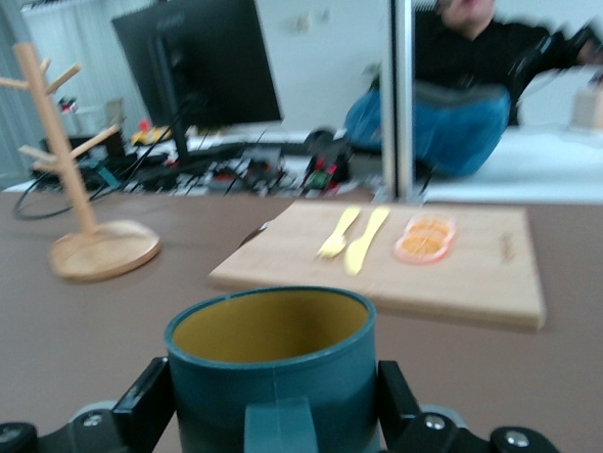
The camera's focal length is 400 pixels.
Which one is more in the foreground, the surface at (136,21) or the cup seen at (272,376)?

the cup seen at (272,376)

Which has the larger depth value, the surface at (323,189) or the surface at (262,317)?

the surface at (323,189)

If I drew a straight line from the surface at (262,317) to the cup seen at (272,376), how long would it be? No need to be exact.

64 millimeters

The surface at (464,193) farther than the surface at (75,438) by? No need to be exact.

551 millimeters

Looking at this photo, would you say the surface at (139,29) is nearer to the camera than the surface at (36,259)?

nope

